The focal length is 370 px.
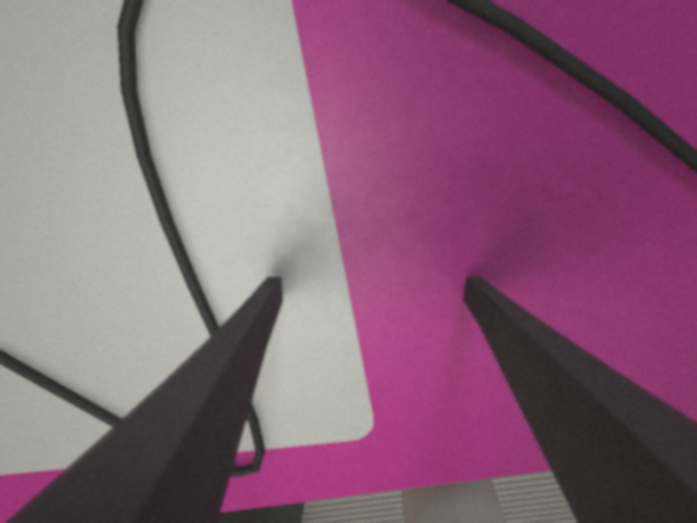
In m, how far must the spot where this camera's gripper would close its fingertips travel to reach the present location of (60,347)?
0.14

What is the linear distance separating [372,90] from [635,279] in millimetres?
123

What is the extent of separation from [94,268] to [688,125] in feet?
0.73

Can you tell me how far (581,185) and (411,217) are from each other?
6.0 cm

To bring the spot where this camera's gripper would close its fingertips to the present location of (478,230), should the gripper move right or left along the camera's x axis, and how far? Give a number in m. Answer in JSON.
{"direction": "right", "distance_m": 0.039}

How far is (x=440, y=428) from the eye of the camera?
0.582ft

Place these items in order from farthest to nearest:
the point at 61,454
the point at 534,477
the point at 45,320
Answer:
the point at 534,477 → the point at 61,454 → the point at 45,320

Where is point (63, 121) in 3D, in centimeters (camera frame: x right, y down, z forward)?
(-9.9, -4.9, 12.9)

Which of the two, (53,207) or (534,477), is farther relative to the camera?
(534,477)

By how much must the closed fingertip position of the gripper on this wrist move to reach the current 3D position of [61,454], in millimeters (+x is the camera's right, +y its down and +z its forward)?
(-159, 89, 46)

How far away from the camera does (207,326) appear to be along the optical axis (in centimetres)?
15.4

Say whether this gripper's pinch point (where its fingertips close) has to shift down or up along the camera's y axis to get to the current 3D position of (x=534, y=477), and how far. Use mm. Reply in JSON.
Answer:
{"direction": "down", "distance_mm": 741}

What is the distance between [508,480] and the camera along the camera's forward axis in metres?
1.30

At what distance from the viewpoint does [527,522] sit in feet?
4.55

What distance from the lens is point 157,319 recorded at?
159mm

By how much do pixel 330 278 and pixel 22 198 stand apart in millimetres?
120

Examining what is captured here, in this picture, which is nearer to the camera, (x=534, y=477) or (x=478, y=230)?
(x=478, y=230)

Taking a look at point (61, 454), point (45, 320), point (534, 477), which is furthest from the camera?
point (534, 477)

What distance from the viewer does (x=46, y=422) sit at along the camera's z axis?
7.29 inches

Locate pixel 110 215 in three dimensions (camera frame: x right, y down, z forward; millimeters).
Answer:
(-91, -17, 142)

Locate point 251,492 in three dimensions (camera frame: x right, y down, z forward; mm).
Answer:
(-52, 124, 200)

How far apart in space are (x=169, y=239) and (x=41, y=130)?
0.185 feet

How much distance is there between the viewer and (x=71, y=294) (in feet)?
0.51

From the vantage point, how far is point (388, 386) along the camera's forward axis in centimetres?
16.9

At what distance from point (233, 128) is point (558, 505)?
172.9cm

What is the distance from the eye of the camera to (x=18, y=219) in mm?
144
